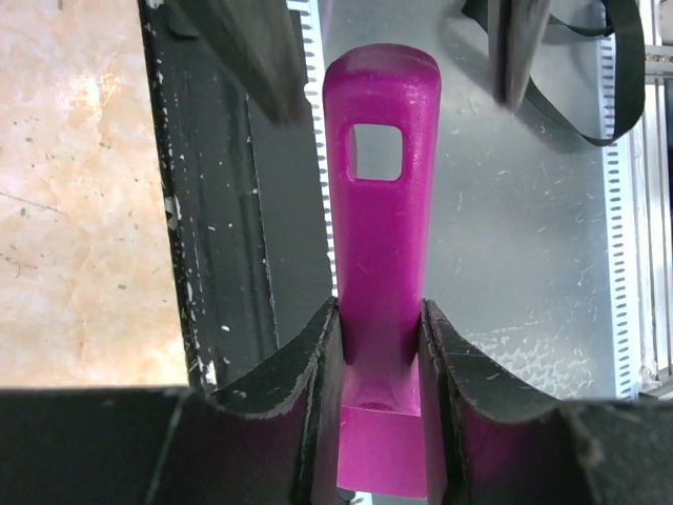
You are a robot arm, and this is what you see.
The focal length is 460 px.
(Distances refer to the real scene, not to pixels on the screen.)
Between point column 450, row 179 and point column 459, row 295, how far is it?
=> about 11.4cm
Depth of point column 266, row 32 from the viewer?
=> about 8.7cm
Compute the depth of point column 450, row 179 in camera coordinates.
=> about 43.3cm
